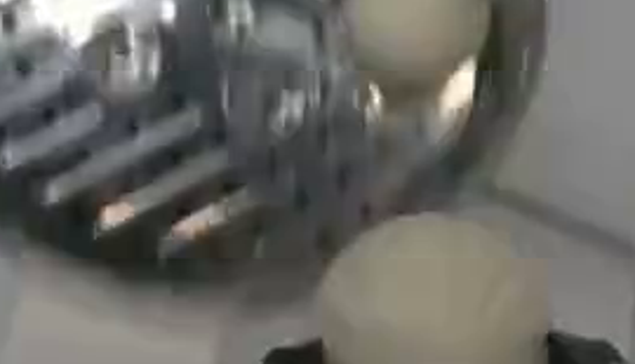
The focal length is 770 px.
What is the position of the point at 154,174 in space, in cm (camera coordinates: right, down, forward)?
(-7.5, -0.3, 36.8)

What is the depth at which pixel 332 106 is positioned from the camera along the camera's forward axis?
39.0 cm

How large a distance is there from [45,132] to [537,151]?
35.2cm

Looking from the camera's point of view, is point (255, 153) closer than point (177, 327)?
No

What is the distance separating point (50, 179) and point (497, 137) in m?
0.201

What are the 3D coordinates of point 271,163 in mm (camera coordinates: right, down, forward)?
(-21, -9, 380)

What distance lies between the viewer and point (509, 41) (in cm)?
35.6

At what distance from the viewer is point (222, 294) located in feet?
1.024

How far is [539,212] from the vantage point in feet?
1.820

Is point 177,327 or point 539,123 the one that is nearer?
point 177,327

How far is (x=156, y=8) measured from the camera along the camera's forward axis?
38.4 cm

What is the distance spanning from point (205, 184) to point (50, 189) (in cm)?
6.8

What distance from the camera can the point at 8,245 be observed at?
0.956 ft

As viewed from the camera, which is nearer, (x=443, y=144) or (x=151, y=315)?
(x=151, y=315)

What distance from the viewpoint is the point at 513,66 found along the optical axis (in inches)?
13.63

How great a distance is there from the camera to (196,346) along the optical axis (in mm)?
309

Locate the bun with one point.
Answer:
(433,315)

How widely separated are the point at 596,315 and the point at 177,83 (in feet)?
1.148
